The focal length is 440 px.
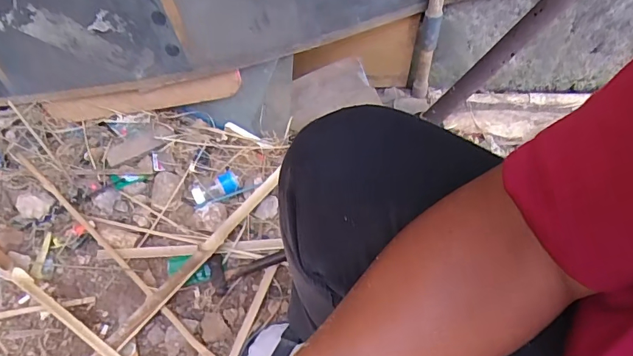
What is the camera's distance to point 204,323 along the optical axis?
0.72 m

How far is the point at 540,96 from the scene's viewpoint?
1049 mm

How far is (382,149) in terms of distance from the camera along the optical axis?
1.215 ft

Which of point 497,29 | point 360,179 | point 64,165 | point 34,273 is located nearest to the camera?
point 360,179

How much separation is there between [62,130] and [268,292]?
23.66 inches

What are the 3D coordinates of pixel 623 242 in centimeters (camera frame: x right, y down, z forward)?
(16.5, 3.5, 23.5)

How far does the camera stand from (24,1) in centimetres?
80.3

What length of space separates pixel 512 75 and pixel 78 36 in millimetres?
931

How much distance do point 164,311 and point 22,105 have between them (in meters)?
0.61

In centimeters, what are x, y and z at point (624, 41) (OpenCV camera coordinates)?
(68.1, -30.1, 97.0)

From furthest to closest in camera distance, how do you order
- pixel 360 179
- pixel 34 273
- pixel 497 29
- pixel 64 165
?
1. pixel 497 29
2. pixel 64 165
3. pixel 34 273
4. pixel 360 179

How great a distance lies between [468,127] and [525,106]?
16.9cm

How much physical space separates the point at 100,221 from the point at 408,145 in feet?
2.28

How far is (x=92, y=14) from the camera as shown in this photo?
79.2 cm

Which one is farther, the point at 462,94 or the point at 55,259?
the point at 462,94

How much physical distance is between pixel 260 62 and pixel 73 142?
16.97 inches

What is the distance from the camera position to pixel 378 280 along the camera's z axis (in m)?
0.28

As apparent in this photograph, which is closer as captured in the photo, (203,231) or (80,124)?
(203,231)

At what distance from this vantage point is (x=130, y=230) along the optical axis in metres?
0.83

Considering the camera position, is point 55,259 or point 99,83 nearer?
point 55,259

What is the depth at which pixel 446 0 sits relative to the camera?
895mm

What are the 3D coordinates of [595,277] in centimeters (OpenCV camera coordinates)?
(16.5, 5.9, 26.0)

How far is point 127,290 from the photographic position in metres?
0.76
